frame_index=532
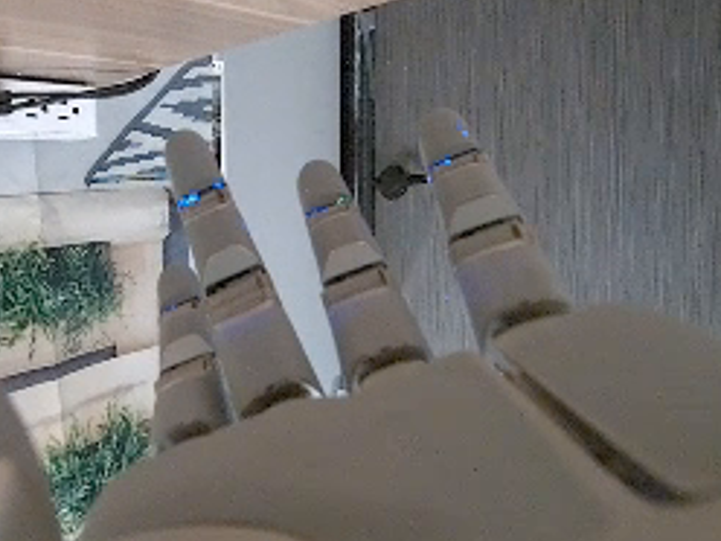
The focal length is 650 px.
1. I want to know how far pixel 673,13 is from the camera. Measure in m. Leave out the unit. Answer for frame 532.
1.5
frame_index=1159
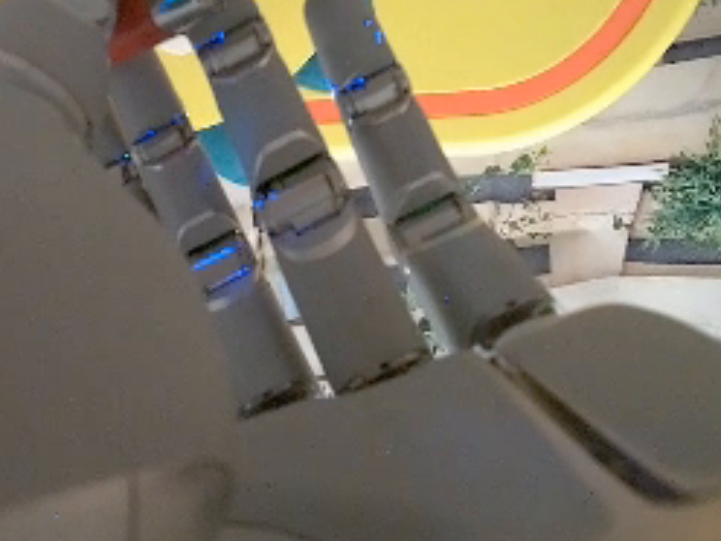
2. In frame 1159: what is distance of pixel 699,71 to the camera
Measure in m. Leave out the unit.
0.7
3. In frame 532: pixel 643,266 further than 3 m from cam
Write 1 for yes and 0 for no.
0
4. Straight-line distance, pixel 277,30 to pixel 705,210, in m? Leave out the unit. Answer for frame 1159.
0.5
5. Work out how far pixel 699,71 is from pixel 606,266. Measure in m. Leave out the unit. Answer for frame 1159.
0.2
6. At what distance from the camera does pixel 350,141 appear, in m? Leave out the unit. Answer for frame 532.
2.0
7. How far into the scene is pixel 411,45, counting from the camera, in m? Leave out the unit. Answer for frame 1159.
0.4
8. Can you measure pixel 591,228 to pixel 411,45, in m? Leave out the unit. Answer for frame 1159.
0.4
